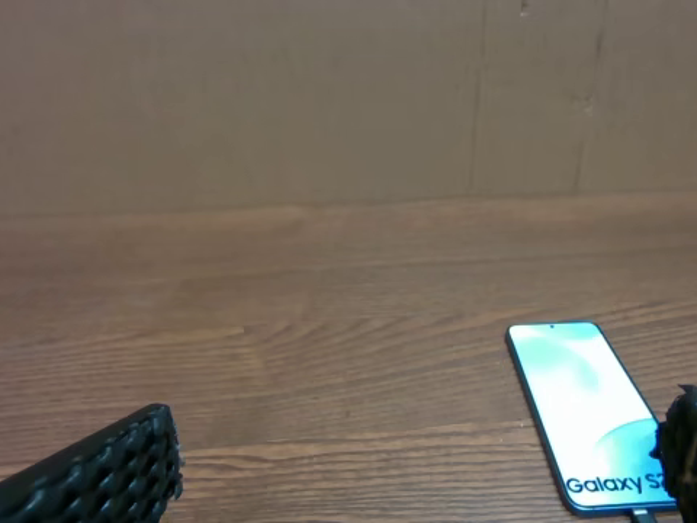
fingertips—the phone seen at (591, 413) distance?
24.8 centimeters
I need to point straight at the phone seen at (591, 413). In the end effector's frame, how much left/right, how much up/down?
right: 11.9 centimeters; down: 14.8 centimeters
